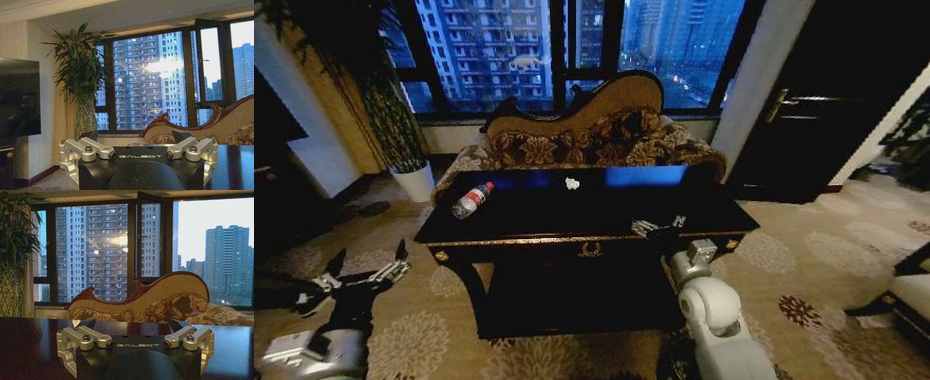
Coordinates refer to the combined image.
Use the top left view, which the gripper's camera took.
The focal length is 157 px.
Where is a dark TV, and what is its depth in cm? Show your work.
Position in the image: (20, 99)
Endpoints: (20, 60), (20, 135)
Apparent span = 135 − 60 = 75 px
Real span ≈ 77.5 cm
Distance from the camera = focal length × real span ÷ apparent span = 157 × 77.5 ÷ 75 = 162.2 cm
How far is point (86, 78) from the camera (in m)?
1.810
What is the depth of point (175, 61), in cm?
231.3
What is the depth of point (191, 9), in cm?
184.1
